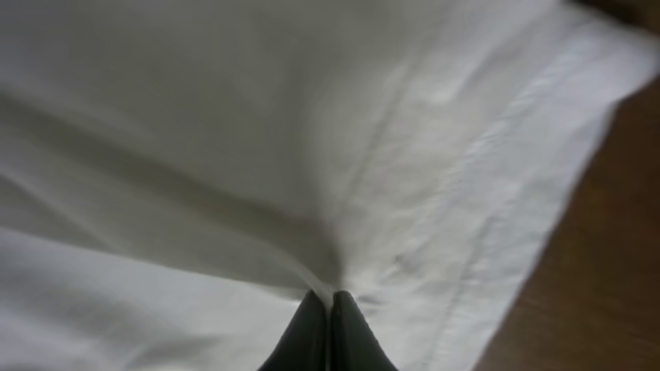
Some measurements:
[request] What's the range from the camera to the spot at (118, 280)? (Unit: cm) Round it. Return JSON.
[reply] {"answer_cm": 10}
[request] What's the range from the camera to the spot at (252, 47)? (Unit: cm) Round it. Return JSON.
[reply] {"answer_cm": 8}
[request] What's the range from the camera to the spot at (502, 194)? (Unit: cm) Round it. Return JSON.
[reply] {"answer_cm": 9}
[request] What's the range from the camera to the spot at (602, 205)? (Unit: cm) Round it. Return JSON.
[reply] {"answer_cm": 10}
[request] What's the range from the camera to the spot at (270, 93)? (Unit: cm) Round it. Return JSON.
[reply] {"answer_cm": 8}
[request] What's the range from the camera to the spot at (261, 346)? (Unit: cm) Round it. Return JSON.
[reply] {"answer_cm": 11}
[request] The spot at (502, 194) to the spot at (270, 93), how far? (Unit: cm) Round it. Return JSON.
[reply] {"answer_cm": 7}
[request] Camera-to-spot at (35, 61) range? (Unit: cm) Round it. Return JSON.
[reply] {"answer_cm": 7}
